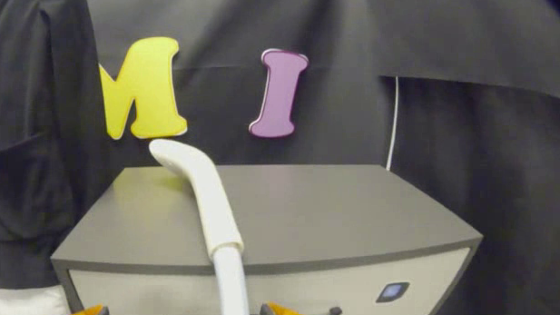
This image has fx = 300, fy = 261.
From the viewpoint of this photo, the surface at [215, 157] is eighty-two centimetres away.
From the lens, the surface at [315, 302] is about twenty-seven centimetres away.
Measured from the camera, the closer of the surface at [21, 217] and the surface at [323, 169] is the surface at [21, 217].
Seen from the camera, the surface at [369, 75] lies further off than the surface at [120, 203] by about fifty-three centimetres.
The distance of the surface at [21, 217] from the surface at [315, 302] is about thirty-six centimetres.
The surface at [221, 23] appears at a camera distance of seventy-two centimetres.
Taking depth into account, the surface at [221, 23] and the surface at [323, 169] are fifty-one centimetres apart.
